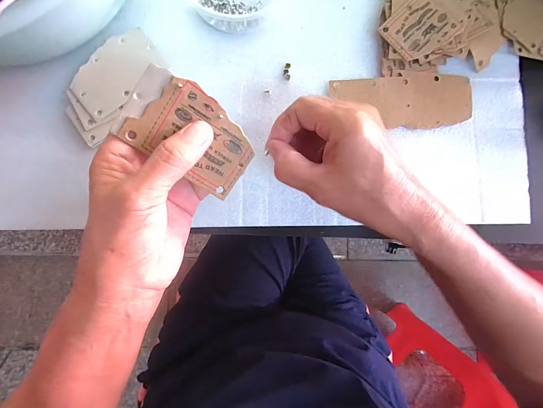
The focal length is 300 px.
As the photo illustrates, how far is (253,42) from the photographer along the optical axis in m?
0.286

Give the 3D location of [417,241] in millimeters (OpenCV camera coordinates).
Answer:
(100, 25, 201)

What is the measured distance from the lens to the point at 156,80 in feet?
0.596

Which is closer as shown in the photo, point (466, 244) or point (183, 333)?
point (466, 244)

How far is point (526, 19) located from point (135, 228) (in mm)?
408

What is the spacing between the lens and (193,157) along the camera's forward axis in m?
0.182

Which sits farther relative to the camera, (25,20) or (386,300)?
(386,300)

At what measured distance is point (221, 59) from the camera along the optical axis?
286mm

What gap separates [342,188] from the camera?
0.650ft

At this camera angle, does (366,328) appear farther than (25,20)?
Yes

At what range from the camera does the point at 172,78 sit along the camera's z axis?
7.18 inches

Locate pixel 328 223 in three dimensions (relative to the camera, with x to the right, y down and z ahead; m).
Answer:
(0.053, 0.018, 0.275)

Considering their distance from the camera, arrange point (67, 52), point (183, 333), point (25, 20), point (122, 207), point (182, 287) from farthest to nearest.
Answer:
point (182, 287), point (183, 333), point (67, 52), point (25, 20), point (122, 207)

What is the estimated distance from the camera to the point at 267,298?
43.4cm

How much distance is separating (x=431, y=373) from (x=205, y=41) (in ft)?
3.893

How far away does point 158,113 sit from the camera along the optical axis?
0.187 metres

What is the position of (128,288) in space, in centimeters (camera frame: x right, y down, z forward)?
(-8.7, 5.2, 18.0)

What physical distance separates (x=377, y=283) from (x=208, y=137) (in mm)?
955

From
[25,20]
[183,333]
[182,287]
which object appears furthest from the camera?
[182,287]

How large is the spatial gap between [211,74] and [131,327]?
22.6 centimetres

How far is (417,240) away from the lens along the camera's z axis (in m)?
0.201

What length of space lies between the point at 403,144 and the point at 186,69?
219 mm

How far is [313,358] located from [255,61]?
31.1cm
